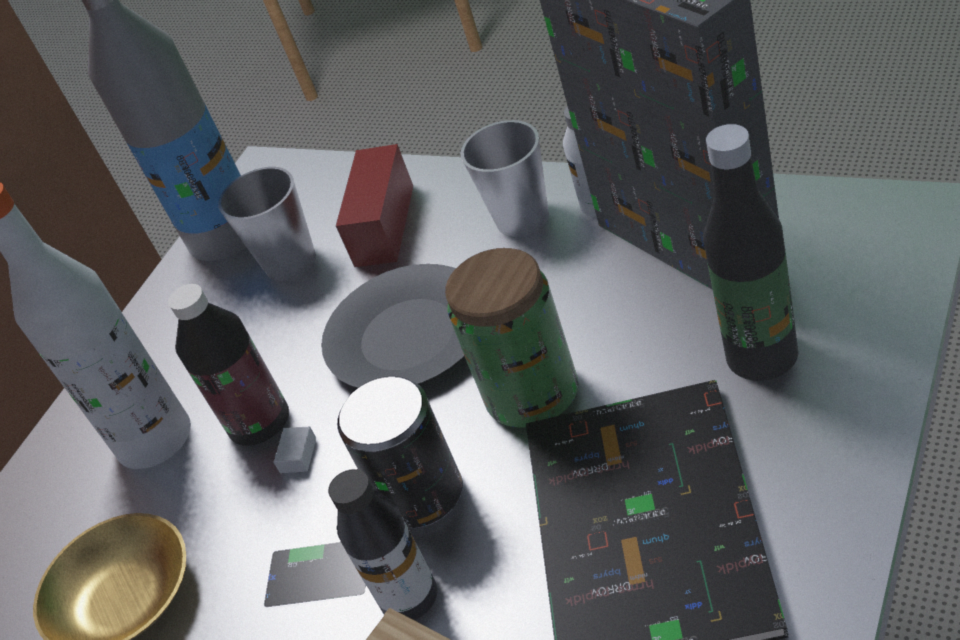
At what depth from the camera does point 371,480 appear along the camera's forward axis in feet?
3.24

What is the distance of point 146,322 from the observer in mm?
1309

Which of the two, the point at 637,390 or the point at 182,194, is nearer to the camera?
the point at 637,390

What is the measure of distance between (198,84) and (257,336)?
73.65 inches

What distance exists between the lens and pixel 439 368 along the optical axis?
1126 millimetres

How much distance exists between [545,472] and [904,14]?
177.3cm

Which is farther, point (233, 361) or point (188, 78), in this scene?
point (188, 78)

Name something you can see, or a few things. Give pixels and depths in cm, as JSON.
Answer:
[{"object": "plate", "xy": [393, 328], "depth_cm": 119.7}]

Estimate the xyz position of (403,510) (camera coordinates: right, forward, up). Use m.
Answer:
(-0.061, 1.006, -0.152)

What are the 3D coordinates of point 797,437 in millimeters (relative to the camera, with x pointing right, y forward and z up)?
(249, 991, -92)

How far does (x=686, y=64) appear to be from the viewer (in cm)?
94.4

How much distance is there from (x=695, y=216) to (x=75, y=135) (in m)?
0.89

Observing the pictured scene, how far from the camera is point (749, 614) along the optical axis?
87.9 centimetres

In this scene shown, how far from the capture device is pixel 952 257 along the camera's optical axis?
108.0 cm

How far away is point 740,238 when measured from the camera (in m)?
0.94

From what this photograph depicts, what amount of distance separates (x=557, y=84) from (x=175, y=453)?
5.278 feet

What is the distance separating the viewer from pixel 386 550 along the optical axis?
906mm

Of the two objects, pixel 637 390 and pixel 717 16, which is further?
pixel 637 390
